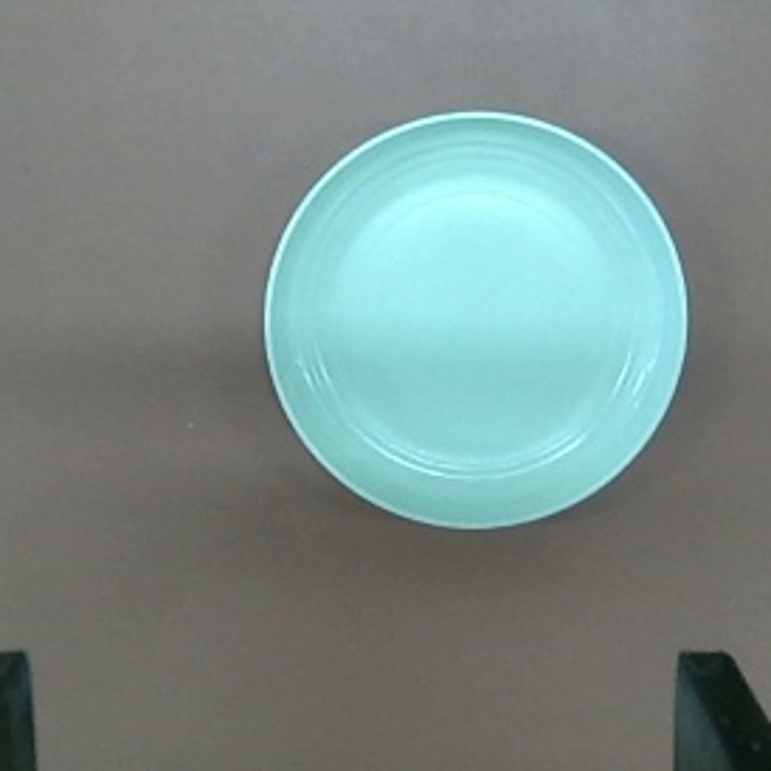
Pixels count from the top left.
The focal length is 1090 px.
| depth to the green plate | 52.8 cm |
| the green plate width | 19.7 cm |
